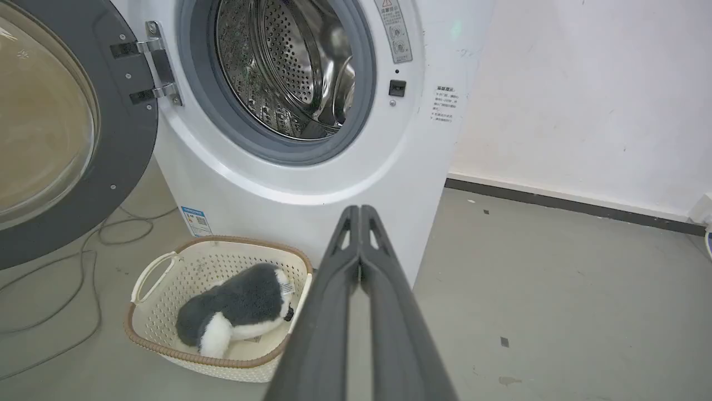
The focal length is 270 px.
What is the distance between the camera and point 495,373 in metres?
0.538

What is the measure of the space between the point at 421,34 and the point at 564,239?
840 mm

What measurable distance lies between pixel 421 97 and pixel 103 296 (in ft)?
2.782

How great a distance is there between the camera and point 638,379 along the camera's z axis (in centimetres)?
52.1

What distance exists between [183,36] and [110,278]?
0.642 metres

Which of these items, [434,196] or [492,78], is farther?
[492,78]

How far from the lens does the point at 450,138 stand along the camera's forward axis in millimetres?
395

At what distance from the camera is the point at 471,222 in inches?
35.40

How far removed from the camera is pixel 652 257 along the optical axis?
0.789 m

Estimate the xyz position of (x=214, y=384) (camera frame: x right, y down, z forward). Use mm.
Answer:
(-264, 355, 509)

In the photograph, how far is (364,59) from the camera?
380mm

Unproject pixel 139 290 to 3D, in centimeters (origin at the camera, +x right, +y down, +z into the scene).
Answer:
(-38.7, 16.6, 48.3)

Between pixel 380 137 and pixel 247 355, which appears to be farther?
pixel 247 355

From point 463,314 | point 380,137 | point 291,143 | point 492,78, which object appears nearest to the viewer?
point 380,137

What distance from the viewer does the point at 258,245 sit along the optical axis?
1.933 ft

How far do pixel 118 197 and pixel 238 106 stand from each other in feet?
0.906

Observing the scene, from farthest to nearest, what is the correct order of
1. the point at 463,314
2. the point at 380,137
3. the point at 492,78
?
1. the point at 492,78
2. the point at 463,314
3. the point at 380,137

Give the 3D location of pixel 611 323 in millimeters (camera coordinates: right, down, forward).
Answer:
(618, 299, 623)

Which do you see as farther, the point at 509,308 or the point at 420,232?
the point at 509,308

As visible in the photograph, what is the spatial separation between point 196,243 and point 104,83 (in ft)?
1.087

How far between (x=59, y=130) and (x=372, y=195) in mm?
478

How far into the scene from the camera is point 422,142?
41.1 centimetres

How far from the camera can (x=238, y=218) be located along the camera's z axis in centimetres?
65.1
